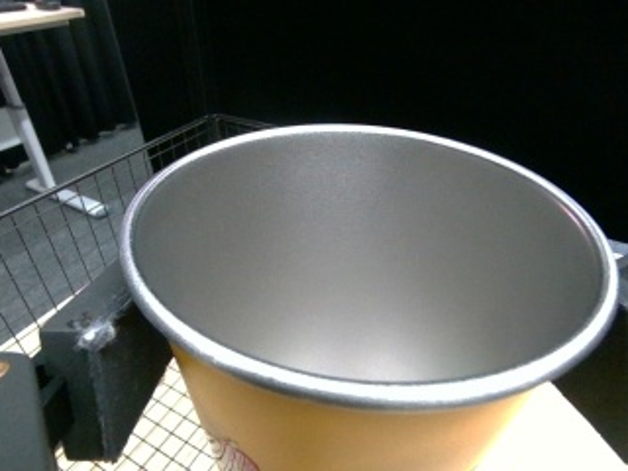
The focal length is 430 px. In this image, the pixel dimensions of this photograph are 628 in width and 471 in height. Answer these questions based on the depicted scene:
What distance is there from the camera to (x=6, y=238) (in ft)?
5.317

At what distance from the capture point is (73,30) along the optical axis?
208.6cm

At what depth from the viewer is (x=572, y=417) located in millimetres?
297

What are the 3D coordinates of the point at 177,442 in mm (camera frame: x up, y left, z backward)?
(-139, 91, -283)

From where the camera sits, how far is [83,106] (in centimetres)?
223.2

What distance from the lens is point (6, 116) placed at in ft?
5.520

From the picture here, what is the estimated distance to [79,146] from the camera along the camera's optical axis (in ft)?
7.556

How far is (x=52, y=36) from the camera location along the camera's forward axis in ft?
6.647

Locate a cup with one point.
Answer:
(366, 295)

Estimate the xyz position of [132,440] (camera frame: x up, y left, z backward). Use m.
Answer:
(-0.138, 0.123, -0.284)

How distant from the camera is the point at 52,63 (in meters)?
2.059
